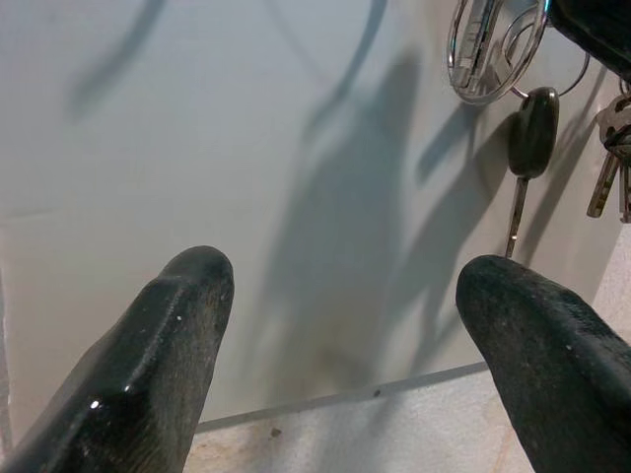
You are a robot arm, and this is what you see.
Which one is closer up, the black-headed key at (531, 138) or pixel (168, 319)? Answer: Pixel (168, 319)
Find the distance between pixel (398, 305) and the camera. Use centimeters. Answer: 17.1 centimeters
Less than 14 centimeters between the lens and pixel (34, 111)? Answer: Yes
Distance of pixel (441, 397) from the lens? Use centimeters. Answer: 21.2 centimeters
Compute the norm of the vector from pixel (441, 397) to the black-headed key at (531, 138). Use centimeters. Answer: 13.8 centimeters
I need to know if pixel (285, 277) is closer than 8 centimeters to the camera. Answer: No
